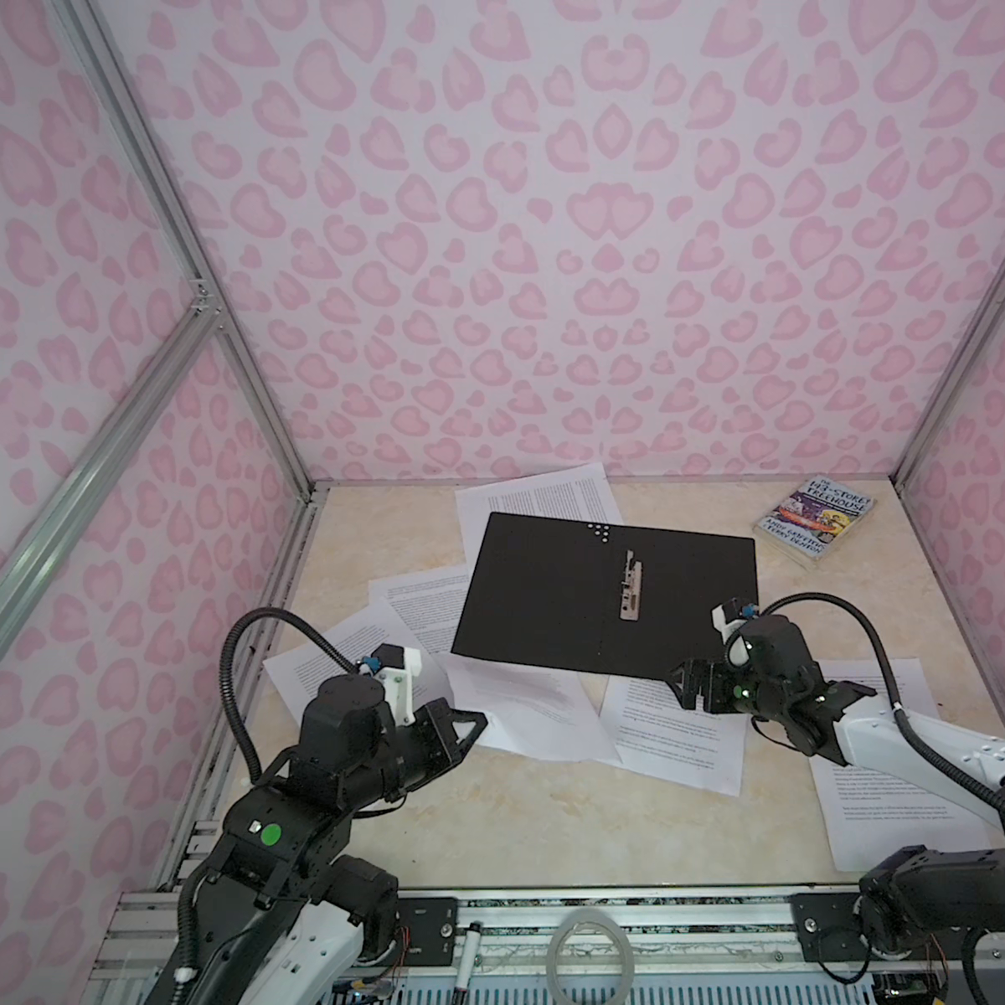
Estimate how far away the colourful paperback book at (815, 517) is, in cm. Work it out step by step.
Actual size ≈ 14.7 cm
Endpoints: (788, 490), (842, 544)
Size in the image = √((842 - 788)² + (544 - 490)²) = 76 px
Focal length ≈ 630 px
Depth = focal length × actual size / size in the image = 630 × 14.7 / 76 = 121.9 cm
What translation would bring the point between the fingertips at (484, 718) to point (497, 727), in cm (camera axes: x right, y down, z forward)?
1.4, 1.0, 0.2
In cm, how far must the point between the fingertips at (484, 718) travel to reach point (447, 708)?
8.8
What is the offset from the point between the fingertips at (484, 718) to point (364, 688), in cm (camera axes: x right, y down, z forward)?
-8.4, -7.5, -16.1
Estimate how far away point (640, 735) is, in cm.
90.4
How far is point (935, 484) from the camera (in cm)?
118.8
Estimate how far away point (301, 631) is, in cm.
62.9
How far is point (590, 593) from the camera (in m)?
1.07
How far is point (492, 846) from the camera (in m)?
0.82
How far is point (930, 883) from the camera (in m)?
0.59
